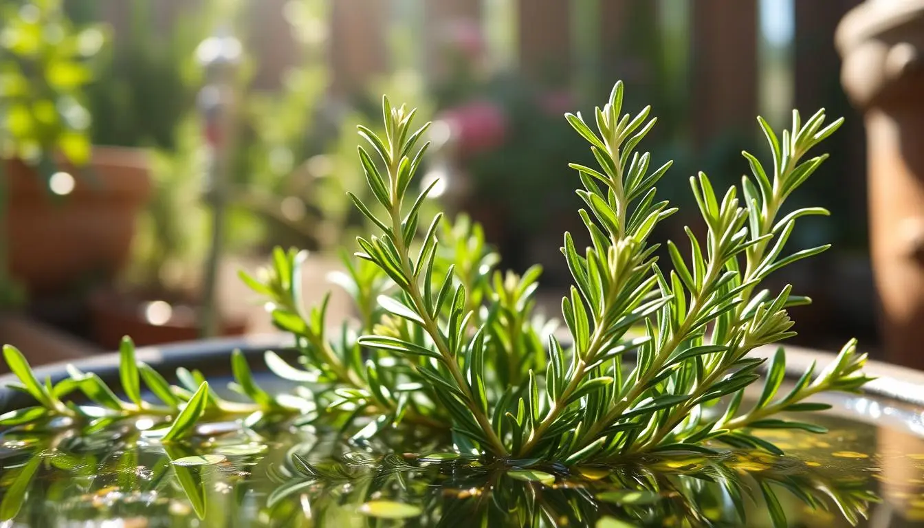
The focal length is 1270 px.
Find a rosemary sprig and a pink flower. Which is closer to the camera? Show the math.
Rosemary sprig: at (416, 269), depth ≈ 45.6 cm
Pink flower: at (477, 126), depth ≈ 155.9 cm
Comparison: 45.6 < 155.9
Answer: rosemary sprig
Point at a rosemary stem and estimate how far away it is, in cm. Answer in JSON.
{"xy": [599, 324], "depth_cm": 45.4}
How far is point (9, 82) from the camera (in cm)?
92.4
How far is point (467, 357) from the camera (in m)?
0.463
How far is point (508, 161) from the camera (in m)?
1.568
